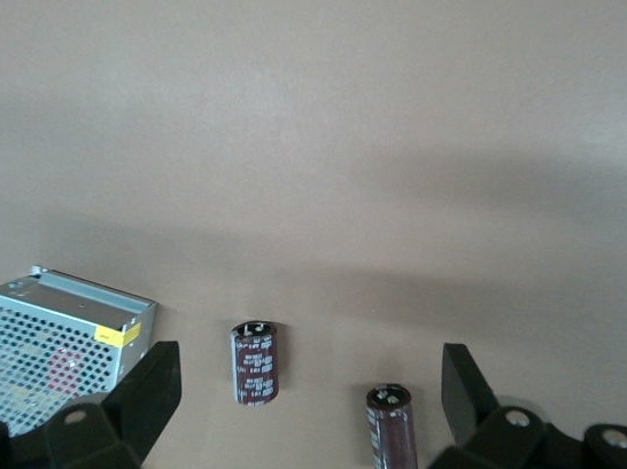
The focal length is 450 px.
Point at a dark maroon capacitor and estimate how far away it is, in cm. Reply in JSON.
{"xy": [387, 400], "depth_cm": 28.5}
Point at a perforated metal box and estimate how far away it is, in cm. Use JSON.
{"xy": [61, 336], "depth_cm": 28.5}
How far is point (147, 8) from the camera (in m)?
0.287
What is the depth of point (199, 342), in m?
0.314
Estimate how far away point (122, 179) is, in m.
0.304
